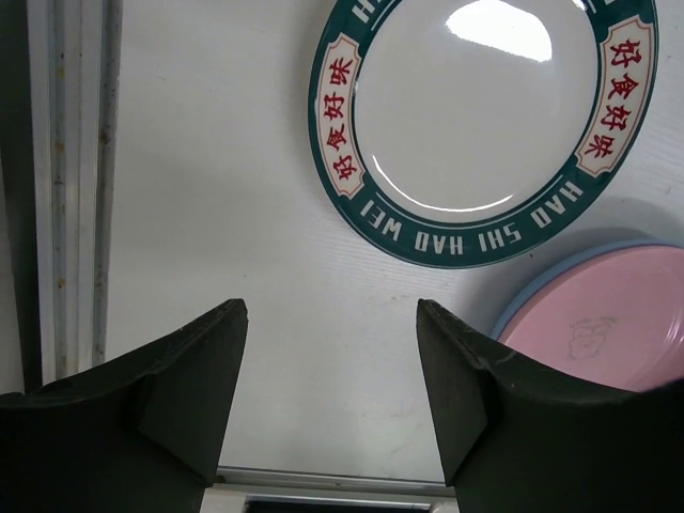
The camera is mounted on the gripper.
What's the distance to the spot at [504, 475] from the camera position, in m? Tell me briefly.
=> From the lens, the spot at [504, 475] is about 0.069 m away.
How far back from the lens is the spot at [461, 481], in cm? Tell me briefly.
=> Relative to the camera, the spot at [461, 481] sits at a depth of 9.3 cm.
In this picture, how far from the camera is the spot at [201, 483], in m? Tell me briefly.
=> The camera is separated from the spot at [201, 483] by 0.107 m.
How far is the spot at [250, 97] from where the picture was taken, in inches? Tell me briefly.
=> The depth of the spot at [250, 97] is 9.2 in.
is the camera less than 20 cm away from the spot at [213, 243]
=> No.
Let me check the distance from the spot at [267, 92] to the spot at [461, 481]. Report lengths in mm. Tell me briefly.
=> Measured point to point, the spot at [267, 92] and the spot at [461, 481] are 213 mm apart.
